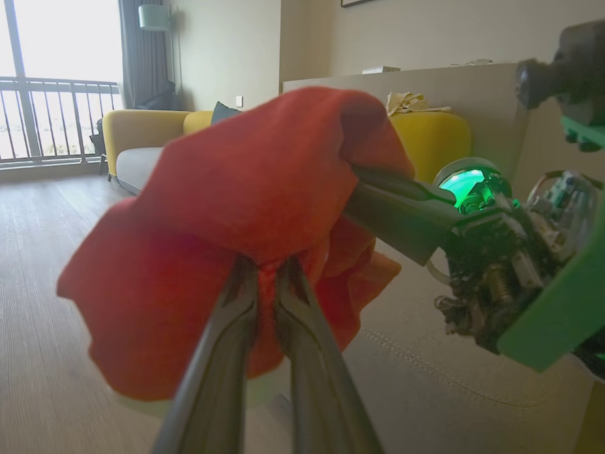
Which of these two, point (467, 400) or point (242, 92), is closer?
point (467, 400)

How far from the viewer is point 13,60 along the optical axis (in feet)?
8.320

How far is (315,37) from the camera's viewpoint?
2.344 metres

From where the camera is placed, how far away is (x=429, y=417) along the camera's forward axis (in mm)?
413

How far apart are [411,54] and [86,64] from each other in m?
3.033

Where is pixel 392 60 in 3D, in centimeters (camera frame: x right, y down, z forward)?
(54.8, -102.0, 198.1)

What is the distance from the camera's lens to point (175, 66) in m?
3.275

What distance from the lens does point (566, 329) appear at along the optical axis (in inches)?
4.36

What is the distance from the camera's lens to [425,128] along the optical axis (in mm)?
1340

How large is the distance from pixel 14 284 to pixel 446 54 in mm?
2304

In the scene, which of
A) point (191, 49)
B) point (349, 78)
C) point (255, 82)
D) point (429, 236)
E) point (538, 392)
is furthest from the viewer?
point (191, 49)

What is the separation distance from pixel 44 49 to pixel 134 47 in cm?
80.8

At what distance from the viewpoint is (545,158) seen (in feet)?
4.684

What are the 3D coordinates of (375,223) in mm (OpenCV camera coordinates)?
(33, -2, 149)

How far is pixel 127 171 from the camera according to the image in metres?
2.313

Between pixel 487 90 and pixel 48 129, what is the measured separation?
3.590 metres

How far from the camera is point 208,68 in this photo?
2.862m

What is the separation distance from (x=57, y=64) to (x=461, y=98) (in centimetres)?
345.7

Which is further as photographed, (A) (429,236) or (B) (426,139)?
(B) (426,139)

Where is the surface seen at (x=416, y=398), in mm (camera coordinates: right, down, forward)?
(145, 220, 425)

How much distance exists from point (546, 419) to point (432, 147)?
1.124m

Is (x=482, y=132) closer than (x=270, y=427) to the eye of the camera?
No

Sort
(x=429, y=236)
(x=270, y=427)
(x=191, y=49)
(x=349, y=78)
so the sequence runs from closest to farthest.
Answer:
(x=429, y=236) → (x=270, y=427) → (x=349, y=78) → (x=191, y=49)
